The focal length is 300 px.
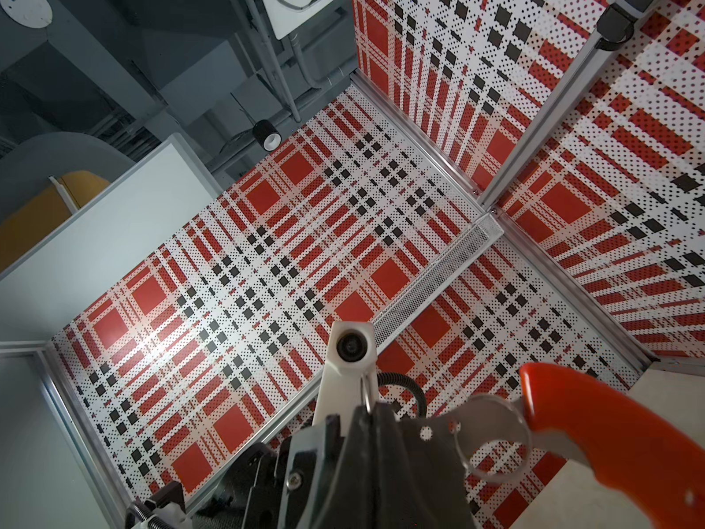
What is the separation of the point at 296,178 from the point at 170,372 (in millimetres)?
540

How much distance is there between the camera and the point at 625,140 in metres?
0.368

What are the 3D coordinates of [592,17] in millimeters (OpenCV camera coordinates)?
(271, -260, 310)

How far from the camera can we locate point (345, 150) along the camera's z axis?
0.802 m

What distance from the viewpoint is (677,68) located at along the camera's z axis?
0.282 meters

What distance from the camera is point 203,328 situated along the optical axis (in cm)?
75.1

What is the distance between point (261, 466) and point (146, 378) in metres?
0.726

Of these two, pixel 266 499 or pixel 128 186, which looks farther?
pixel 128 186

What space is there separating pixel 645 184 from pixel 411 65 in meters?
0.470

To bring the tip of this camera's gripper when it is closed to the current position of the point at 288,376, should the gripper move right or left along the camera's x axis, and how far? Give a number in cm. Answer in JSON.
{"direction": "left", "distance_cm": 15.0}

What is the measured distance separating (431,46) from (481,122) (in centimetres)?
16.2

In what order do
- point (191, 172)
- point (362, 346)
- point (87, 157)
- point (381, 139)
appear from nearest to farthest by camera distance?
point (362, 346), point (381, 139), point (191, 172), point (87, 157)

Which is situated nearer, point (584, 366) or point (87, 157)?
point (584, 366)

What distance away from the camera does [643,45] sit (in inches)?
11.45

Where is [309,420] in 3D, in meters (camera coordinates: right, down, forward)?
(-0.094, 0.325, 0.675)

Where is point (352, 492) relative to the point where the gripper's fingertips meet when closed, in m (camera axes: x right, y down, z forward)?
(-0.005, -0.004, -0.033)

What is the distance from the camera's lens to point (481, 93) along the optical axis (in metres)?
0.511

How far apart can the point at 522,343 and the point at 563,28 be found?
555 mm

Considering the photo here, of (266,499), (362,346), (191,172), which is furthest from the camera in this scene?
(191,172)

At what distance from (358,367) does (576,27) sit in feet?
1.443

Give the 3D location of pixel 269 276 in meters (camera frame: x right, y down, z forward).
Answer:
(-0.204, 0.028, 0.757)

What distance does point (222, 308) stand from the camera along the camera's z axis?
755 mm

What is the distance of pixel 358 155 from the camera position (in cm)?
79.5

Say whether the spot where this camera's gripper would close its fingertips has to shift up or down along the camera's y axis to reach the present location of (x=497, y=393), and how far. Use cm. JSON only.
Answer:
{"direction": "down", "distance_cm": 21.8}

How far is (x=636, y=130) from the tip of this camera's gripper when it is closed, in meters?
0.486

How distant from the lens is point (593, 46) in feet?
0.974

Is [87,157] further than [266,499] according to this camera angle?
Yes
